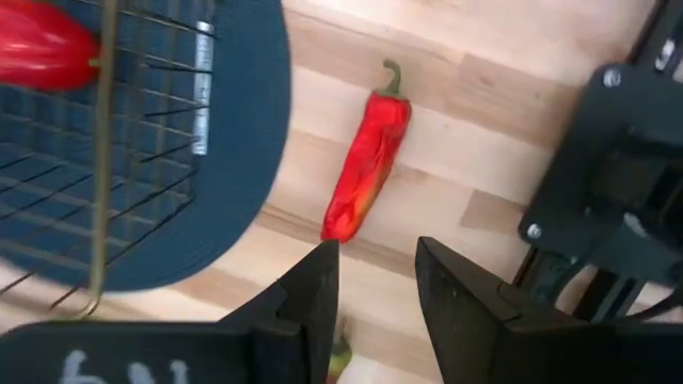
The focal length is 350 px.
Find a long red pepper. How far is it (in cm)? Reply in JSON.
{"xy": [367, 158], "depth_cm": 23.0}
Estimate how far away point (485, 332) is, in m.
0.064
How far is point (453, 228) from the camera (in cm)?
27.0
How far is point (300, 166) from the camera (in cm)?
27.0
